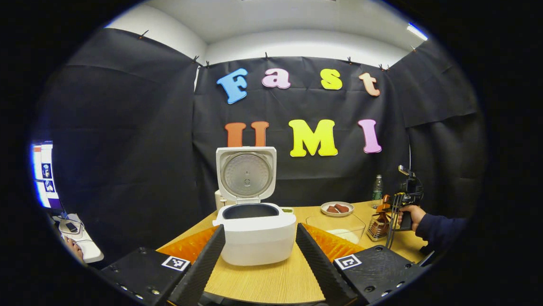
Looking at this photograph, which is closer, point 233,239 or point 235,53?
point 233,239

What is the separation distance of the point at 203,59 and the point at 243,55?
1.274 ft

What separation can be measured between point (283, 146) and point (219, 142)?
1.494 ft

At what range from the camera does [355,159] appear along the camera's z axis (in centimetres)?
96.9

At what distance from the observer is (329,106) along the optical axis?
3.401ft

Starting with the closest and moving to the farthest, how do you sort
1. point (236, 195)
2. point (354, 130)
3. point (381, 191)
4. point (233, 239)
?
point (233, 239), point (236, 195), point (381, 191), point (354, 130)

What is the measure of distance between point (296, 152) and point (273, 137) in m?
0.203

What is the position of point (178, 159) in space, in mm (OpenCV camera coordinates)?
(-624, 45, 869)

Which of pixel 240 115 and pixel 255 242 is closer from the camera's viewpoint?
pixel 255 242

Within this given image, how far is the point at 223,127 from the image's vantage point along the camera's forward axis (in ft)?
3.456

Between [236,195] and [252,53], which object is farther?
[252,53]

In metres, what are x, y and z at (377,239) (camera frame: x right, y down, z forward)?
(0.404, 0.355, 0.361)

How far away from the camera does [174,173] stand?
83.1 cm

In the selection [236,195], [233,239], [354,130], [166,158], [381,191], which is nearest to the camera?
[233,239]

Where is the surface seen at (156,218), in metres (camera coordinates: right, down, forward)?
(-0.710, 0.447, 0.641)

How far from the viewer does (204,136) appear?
3.352 feet

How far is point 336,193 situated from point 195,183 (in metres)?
1.022

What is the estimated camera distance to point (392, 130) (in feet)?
3.092

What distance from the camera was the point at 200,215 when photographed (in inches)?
38.35

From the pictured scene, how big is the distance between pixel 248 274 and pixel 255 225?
0.184 metres

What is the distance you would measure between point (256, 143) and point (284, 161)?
24.7 cm

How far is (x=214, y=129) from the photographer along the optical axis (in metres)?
1.040

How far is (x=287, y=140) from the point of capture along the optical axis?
1043mm
